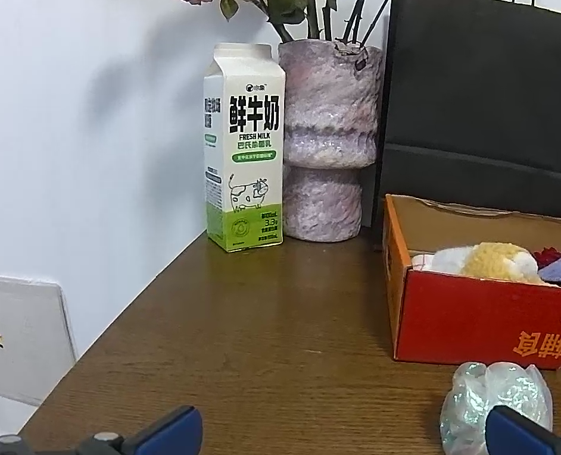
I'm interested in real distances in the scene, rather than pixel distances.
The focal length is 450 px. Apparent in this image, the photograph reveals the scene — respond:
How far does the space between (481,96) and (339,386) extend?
37.0cm

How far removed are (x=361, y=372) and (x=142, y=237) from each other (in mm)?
523

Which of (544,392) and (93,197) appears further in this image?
(93,197)

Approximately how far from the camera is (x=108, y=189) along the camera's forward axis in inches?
27.75

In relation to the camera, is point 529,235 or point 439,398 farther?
point 529,235

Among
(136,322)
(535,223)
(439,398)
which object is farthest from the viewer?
(535,223)

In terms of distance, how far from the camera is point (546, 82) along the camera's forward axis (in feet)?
1.417

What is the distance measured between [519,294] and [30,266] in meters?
0.842

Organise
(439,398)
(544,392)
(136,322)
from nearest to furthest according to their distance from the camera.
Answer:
(544,392) < (439,398) < (136,322)

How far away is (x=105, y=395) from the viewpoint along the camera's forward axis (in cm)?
25.9

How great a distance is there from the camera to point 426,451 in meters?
0.211

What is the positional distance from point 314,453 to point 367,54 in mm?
407

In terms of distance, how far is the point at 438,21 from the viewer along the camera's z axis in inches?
17.69

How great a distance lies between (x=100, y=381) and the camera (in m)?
0.273

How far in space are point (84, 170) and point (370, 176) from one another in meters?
0.472

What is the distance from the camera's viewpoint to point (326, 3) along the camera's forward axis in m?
0.439

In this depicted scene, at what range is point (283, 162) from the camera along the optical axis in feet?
1.704

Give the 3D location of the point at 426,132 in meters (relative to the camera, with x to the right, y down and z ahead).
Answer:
(0.163, -0.113, 0.483)

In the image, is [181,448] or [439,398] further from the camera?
[439,398]

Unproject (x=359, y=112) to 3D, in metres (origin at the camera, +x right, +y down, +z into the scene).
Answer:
(0.086, -0.133, 0.489)

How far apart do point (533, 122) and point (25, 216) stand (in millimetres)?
838

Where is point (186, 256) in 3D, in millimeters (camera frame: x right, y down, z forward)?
(-106, 30, 495)

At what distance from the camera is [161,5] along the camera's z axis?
23.83 inches
